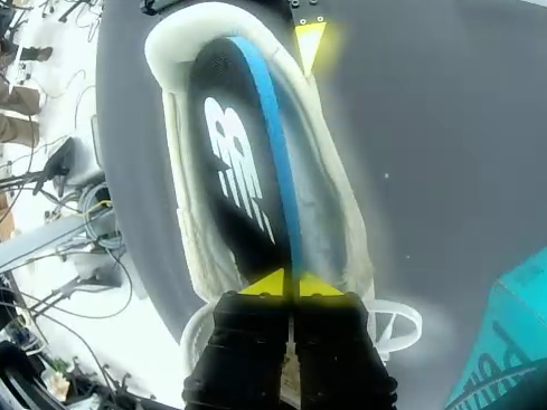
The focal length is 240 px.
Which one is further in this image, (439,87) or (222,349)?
(439,87)

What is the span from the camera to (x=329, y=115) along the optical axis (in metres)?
0.166

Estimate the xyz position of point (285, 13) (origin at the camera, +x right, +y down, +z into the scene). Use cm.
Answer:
(0.6, -15.7, 14.8)

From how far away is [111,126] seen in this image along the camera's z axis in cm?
19.5

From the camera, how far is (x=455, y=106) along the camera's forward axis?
14.6cm

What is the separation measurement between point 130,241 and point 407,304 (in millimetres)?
297

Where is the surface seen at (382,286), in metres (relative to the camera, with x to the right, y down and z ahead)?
(0.099, 0.079, 0.196)

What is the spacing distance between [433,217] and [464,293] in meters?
0.117

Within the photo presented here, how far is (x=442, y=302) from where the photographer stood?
0.192 metres

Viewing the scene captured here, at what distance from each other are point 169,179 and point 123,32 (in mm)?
182

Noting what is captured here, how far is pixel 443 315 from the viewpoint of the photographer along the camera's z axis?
0.643 ft

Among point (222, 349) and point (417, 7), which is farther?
point (417, 7)

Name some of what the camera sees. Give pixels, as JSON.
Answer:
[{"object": "shoe", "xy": [336, 217]}, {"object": "insole", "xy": [237, 171]}]

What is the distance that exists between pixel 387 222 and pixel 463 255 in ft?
0.334

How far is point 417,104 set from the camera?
0.152 meters

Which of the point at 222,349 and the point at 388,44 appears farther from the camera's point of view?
the point at 388,44

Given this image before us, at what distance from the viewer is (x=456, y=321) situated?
0.196 m

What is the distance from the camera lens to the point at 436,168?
0.162 metres
